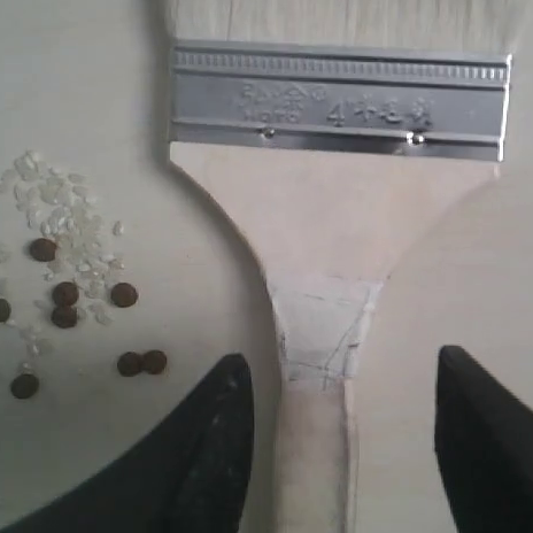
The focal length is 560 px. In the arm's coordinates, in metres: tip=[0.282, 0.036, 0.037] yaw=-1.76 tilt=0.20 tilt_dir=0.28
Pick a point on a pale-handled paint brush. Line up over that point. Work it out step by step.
Pale-handled paint brush: pixel (329, 219)
Going straight down, the gripper lands at: (350, 327)
Offset right in the image ~ -0.007 m
Offset up in the image ~ 0.030 m
Image right, in the arm's axes = (cos(yaw), sin(yaw)) = (cos(-1.76), sin(-1.76)) = (-0.188, -0.982)
Image up, in the arm's axes = (-sin(yaw), cos(yaw)) = (0.982, -0.188)
Move = offset right * image right + offset up * image up = -0.007 * (-0.188, -0.982) + 0.030 * (0.982, -0.188) = (0.031, 0.001) m
Goal = tip + move = (0.282, 0.036) + (0.031, 0.001) = (0.313, 0.037) m
Length of the move = sqrt(0.031**2 + 0.001**2) = 0.031 m
Lined up before the move (within 0.02 m)? 0.031 >= 0.02, so no
